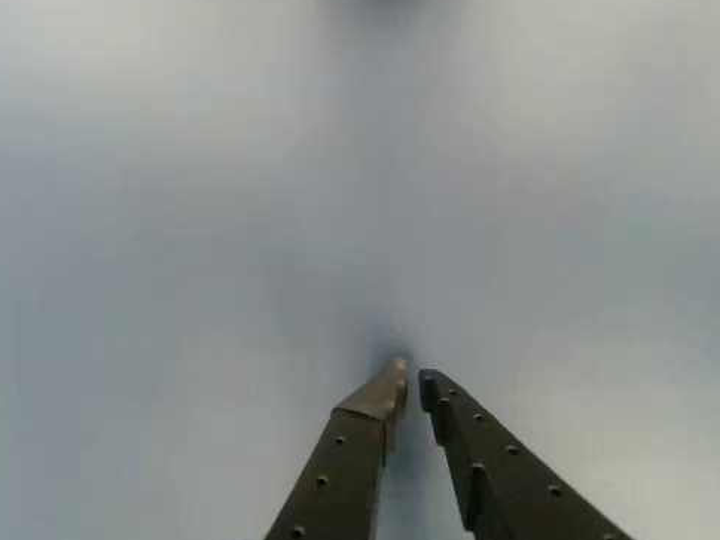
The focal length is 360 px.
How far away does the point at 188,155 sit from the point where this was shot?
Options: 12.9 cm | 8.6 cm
12.9 cm
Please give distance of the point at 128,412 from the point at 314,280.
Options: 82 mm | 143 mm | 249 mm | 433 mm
82 mm
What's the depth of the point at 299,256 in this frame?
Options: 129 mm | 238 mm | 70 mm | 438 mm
129 mm
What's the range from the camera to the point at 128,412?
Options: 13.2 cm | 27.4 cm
13.2 cm
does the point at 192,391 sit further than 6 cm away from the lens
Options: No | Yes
Yes
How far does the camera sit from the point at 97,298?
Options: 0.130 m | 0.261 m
0.130 m
